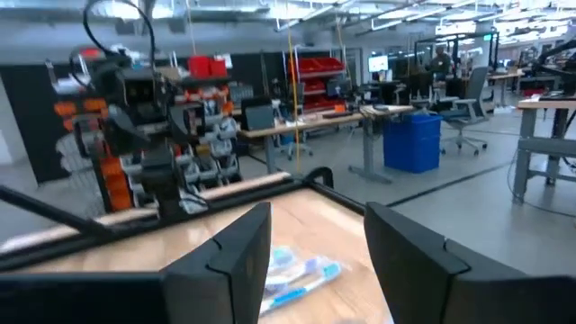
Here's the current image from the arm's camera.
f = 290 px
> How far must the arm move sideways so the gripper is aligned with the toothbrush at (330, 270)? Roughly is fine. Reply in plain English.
5 centimetres right, more or less.
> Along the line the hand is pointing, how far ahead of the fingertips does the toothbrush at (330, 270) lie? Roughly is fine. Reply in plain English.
About 28 centimetres along the axis.
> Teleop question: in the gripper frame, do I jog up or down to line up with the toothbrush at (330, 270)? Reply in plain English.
It's down in the gripper's frame.
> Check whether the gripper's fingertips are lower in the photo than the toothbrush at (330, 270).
No.
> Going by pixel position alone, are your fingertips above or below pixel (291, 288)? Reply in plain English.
In the shot, the fingertips are above pixel (291, 288).
